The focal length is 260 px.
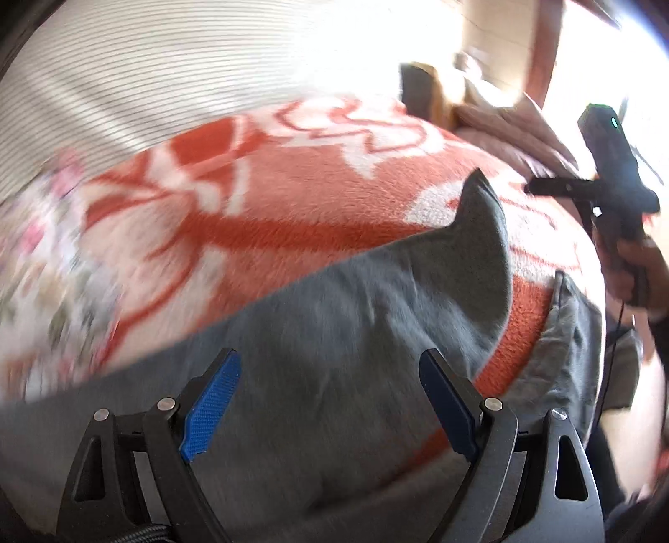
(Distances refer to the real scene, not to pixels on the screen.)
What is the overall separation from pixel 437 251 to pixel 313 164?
20.8cm

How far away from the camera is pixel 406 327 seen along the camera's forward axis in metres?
0.202

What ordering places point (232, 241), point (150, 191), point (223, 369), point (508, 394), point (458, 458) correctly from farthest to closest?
point (150, 191) → point (232, 241) → point (508, 394) → point (458, 458) → point (223, 369)

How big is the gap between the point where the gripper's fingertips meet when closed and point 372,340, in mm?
75

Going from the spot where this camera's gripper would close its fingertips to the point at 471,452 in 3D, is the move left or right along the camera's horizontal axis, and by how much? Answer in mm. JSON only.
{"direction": "right", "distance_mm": 43}

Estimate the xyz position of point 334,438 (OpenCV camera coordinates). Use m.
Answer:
(0.003, 0.109, 0.152)

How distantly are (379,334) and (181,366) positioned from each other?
0.161 meters

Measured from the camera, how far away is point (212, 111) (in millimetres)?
317

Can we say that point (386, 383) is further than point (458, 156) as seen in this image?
No

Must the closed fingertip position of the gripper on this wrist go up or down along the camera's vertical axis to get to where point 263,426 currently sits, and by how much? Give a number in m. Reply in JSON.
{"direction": "down", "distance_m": 0.068}

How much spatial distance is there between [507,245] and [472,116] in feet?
3.238

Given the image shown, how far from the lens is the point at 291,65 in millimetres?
358

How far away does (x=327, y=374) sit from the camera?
0.181 metres

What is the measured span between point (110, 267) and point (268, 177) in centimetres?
23.2

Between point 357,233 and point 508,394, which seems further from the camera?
point 357,233

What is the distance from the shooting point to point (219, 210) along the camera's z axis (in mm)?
268

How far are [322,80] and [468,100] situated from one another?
101.9cm

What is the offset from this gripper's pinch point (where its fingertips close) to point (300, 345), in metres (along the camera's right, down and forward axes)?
(-0.023, 0.016, 0.063)

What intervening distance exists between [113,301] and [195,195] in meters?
0.168

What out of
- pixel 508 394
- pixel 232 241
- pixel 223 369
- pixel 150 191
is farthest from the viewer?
pixel 150 191

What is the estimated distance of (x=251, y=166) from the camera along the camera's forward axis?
1.092ft

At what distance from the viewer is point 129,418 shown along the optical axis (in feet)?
0.191

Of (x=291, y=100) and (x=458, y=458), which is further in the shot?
(x=291, y=100)

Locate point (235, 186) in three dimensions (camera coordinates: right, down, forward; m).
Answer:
(-0.120, -0.120, 0.299)

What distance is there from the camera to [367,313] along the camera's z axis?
210mm

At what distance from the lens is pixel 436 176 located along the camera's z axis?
1.160 feet

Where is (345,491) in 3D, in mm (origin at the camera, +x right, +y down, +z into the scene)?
(11, 141, 127)
